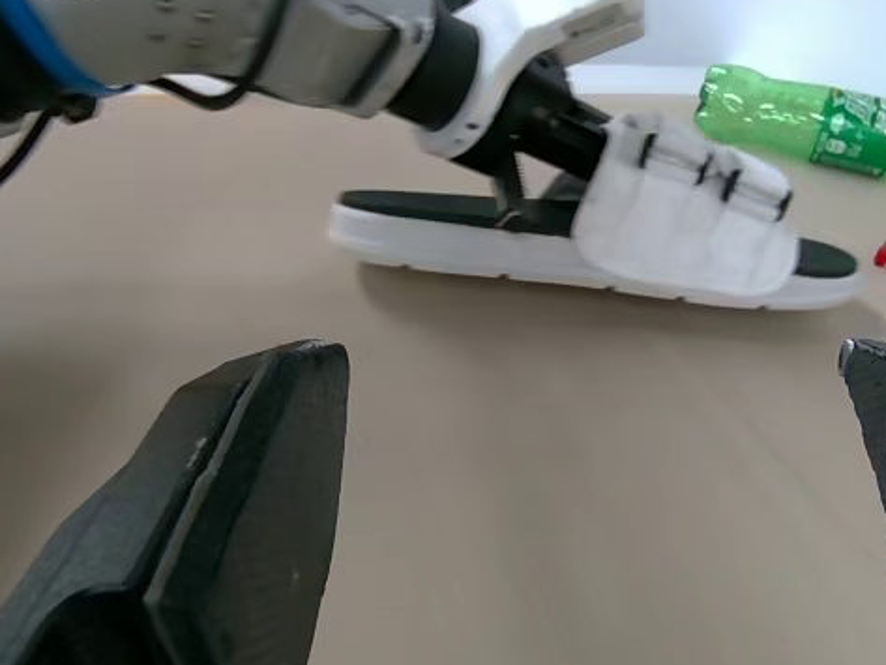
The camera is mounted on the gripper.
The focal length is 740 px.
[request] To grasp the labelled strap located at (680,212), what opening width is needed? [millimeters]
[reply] ~62mm.
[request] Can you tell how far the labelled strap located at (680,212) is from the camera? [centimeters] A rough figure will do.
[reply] ~31cm.
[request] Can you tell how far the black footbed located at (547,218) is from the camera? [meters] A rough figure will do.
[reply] ~0.32m.
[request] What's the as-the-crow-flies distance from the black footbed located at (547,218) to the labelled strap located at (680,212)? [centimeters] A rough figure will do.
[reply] ~6cm.
